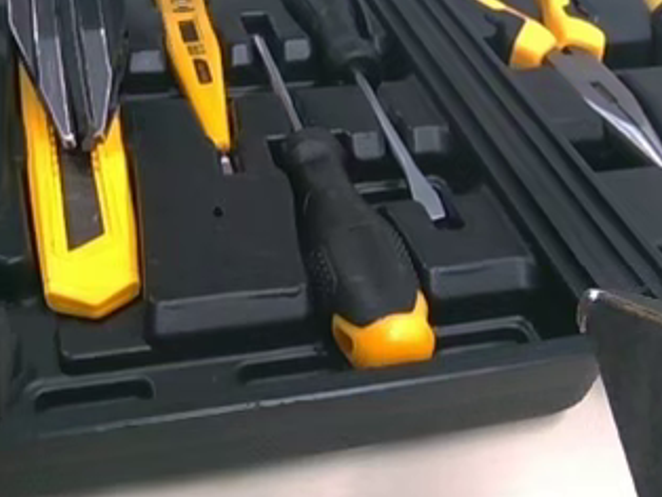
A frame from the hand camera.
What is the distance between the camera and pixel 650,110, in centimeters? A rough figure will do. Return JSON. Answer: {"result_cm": 27}
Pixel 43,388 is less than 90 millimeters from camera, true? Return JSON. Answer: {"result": false}
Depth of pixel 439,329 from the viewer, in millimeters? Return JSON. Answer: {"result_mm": 202}
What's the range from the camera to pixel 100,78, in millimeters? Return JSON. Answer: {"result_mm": 226}
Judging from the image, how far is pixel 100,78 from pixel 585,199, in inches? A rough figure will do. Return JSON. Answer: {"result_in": 5}
